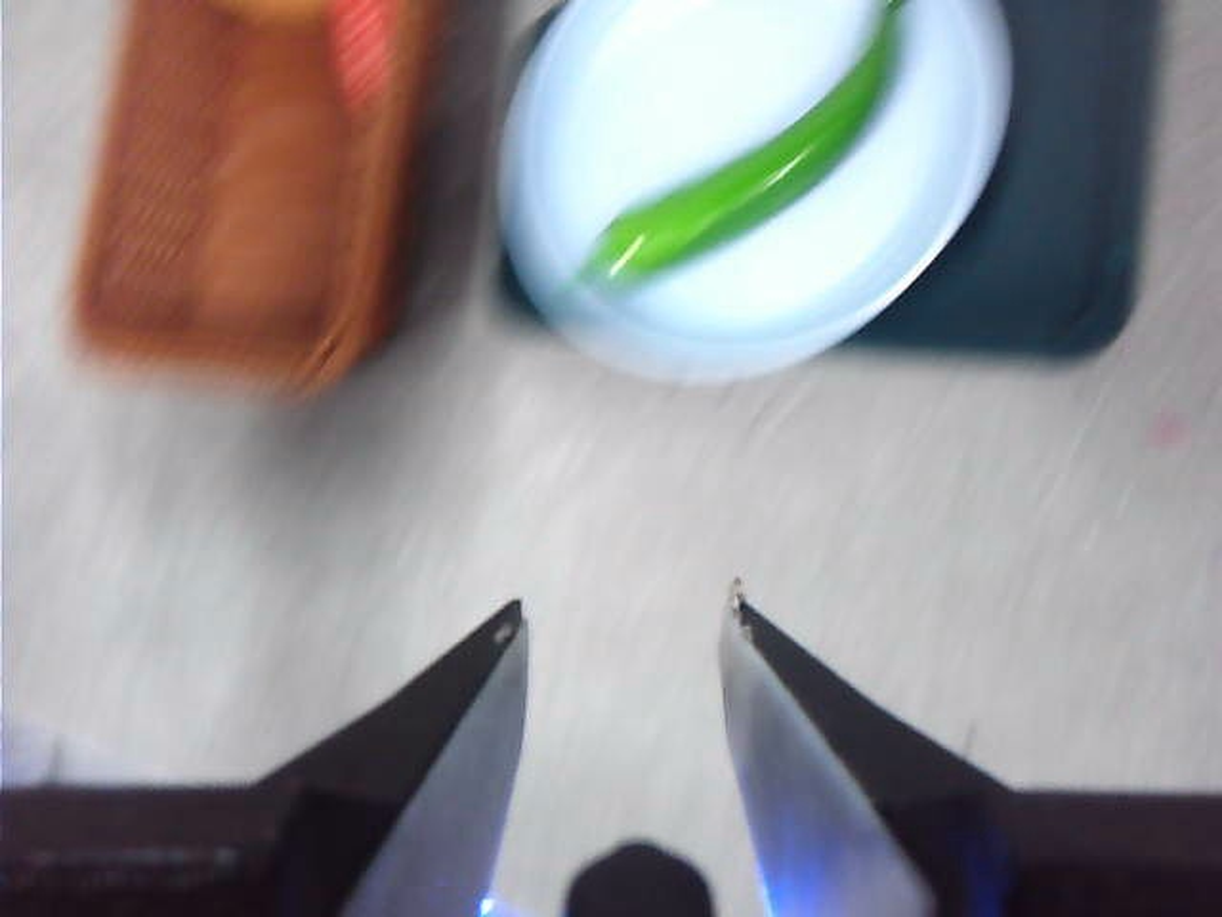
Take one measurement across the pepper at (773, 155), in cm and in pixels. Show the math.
Physical size ≈ 13.9 cm
Opposite edges: (613, 284), (896, 57)
Size in the image = sqrt((896 - 613)^2 + (284 - 57)^2) = 363 px
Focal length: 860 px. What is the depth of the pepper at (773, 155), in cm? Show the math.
Depth = focal length * physical size / size in the image = 860 * 13.9 / 363 = 32.9 cm
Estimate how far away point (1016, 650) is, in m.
0.310
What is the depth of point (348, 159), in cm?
44.8
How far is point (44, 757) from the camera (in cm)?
50.5
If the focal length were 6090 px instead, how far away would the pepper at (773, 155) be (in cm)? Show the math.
Depth = focal length * physical size / size in the image = 6090 * 13.9 / 363 = 233.2 cm
